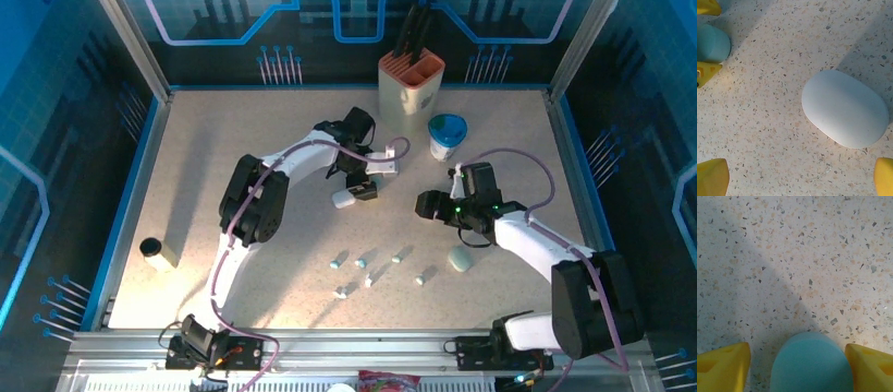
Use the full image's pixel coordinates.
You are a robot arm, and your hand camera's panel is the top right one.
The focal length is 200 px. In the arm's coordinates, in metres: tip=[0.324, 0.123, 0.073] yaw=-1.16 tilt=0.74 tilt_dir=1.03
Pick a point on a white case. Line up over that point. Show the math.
White case: at (845, 109)
Spot straight below the gripper: (839, 150)
Error right in the picture ≈ 0.013 m
Error up in the picture ≈ 0.029 m
Picture right, in the arm's axes = (cos(yaw), sin(yaw)) = (cos(-1.16), sin(-1.16)) = (0.399, -0.917)
Picture up, in the arm's axes = (-sin(yaw), cos(yaw)) = (0.917, 0.399)
Move = error right × picture right + error up × picture up = 0.013 × (0.399, -0.917) + 0.029 × (0.917, 0.399) = (0.032, 0.000) m
New position = tip + move = (0.324, 0.123) + (0.032, 0.000) = (0.356, 0.123) m
Distance to move = √(0.032² + 0.000²) = 0.032 m
Already lined up (within 0.02 m)? 0.032 ≥ 0.02, so no
